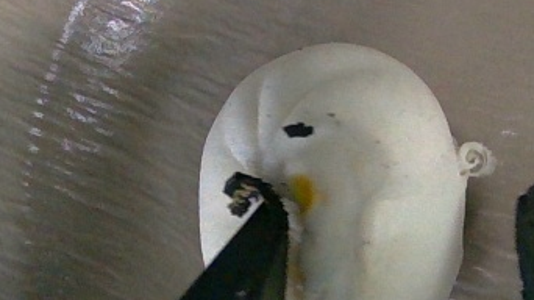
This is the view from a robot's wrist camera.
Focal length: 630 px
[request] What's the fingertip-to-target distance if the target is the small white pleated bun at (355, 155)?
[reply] About 1.5 centimetres
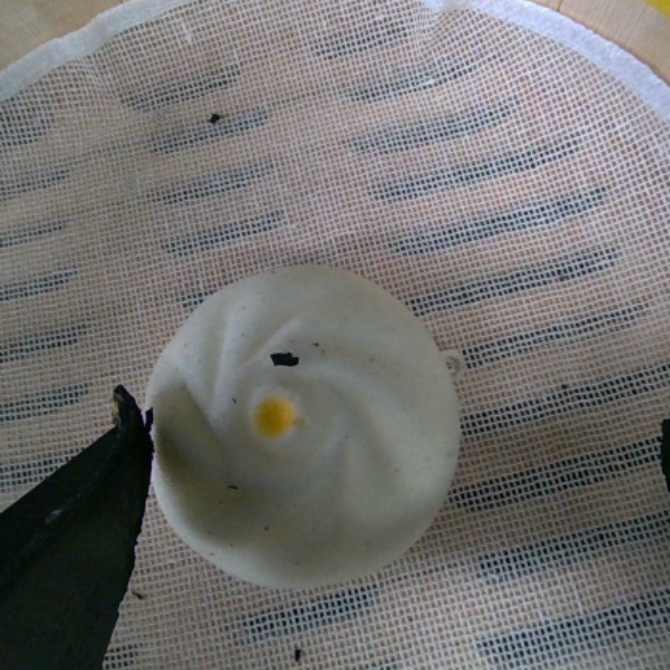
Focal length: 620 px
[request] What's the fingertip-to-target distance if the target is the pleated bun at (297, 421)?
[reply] About 2.0 centimetres
